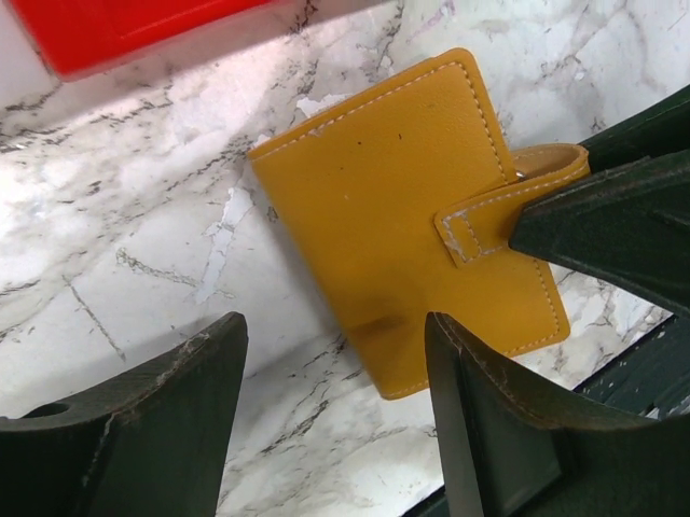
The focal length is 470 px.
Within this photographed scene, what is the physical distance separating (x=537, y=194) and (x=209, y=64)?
0.107 metres

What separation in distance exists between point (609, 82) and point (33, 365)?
0.854 ft

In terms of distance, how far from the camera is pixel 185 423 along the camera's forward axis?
94 millimetres

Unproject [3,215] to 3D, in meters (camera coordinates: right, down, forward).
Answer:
(-0.094, -0.012, 0.131)

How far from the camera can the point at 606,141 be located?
0.436ft

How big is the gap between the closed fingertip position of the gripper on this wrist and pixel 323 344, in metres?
0.031

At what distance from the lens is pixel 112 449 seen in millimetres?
65

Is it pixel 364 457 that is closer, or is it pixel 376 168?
pixel 376 168

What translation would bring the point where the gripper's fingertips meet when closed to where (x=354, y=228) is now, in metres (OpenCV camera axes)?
(0.005, -0.030, -0.001)

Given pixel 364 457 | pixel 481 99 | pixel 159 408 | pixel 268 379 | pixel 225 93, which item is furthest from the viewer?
pixel 364 457

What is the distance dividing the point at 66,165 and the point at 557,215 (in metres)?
0.138

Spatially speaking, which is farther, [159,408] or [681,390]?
[681,390]

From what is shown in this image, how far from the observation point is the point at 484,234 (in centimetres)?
14.3

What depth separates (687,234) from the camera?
0.112 m

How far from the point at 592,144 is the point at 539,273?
4.2cm

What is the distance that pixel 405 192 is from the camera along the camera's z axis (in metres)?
0.142

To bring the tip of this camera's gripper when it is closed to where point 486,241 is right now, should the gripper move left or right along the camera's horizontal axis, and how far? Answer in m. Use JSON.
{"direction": "right", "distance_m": 0.047}

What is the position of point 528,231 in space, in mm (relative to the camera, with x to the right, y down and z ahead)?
(52, -8, 130)

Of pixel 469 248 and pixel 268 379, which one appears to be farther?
pixel 268 379

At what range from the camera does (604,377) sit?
0.825 ft

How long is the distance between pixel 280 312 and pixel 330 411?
47 millimetres

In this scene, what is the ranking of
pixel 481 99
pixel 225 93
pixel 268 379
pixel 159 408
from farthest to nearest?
pixel 268 379 → pixel 225 93 → pixel 481 99 → pixel 159 408

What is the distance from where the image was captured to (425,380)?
0.169 meters

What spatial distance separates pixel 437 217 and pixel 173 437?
0.094 m

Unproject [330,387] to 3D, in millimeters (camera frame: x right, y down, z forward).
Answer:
(-5, 50, 181)

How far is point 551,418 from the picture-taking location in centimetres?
6.5

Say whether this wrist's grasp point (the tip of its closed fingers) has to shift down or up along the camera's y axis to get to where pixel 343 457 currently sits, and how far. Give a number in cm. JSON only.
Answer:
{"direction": "down", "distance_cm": 6.0}
